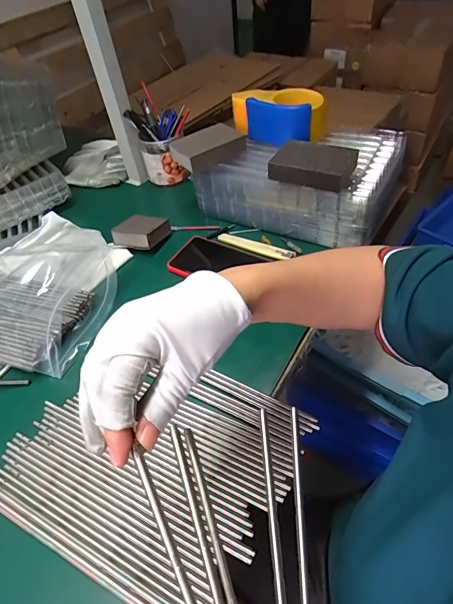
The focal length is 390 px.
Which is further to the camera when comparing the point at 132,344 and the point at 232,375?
the point at 232,375

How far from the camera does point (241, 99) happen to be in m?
0.585

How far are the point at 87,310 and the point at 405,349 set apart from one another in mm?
404

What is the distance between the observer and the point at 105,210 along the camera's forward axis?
0.756m

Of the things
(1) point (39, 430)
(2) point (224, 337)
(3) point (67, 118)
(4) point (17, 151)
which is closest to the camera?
(2) point (224, 337)

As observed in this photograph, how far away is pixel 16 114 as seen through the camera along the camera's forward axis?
2.043ft

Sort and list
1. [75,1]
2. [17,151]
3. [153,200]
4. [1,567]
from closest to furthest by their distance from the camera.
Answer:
[1,567] < [75,1] < [17,151] < [153,200]

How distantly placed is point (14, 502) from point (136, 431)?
0.247m

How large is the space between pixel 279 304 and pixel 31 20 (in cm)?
177.6

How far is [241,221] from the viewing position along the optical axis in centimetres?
61.8

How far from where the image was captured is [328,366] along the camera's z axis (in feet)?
2.653

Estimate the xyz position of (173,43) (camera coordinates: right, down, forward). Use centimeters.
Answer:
(-27.6, -135.6, 202.9)

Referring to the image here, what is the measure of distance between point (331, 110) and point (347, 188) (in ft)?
2.789

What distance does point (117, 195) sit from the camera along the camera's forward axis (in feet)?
2.468

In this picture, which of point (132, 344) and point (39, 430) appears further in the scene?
point (39, 430)

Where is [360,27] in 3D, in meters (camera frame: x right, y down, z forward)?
(0.601, -1.230, 1.733)

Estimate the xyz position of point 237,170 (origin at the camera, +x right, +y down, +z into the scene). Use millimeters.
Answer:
(16, -192, 566)

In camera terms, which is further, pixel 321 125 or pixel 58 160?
pixel 58 160

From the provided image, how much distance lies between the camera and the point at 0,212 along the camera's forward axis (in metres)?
0.634

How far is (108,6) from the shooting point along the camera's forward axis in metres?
1.818

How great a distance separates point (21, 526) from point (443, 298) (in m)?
0.411

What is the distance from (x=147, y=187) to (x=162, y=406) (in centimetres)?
60.3

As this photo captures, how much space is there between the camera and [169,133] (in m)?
0.692
